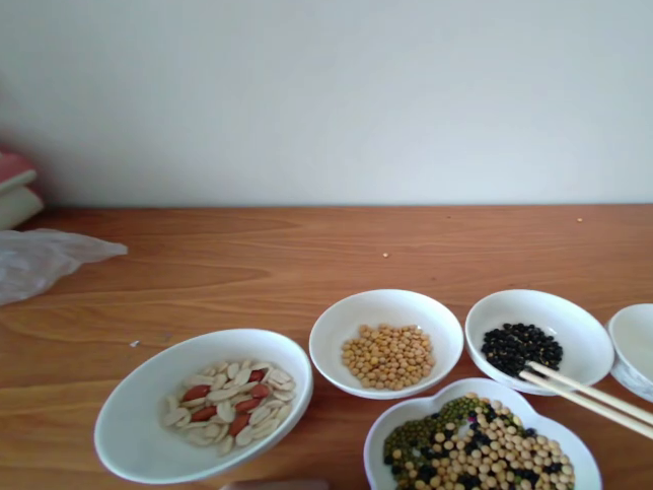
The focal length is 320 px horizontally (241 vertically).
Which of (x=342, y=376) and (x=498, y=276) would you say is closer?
(x=342, y=376)

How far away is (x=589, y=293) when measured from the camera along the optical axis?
292 millimetres

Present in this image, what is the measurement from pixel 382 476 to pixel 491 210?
1.564 ft

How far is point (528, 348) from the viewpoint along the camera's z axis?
9.38 inches

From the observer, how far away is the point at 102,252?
0.43 m

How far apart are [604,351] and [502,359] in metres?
0.08

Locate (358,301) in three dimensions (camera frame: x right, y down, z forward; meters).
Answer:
(0.027, 0.065, 0.275)

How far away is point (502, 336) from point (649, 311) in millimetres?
142

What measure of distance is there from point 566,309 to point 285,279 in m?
0.30

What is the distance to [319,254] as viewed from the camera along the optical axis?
1.395ft

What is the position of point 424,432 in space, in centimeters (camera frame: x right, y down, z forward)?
(6.7, 18.1, 20.2)

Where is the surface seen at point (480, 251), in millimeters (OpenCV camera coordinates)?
(201, 9, 382)

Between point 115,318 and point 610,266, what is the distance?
0.56m

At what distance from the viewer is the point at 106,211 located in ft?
2.02

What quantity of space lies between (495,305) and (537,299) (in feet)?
0.13

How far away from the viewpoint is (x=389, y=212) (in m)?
0.52

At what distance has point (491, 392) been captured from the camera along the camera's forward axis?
8.16 inches

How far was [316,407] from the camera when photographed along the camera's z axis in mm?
248

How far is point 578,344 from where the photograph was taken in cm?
21.6
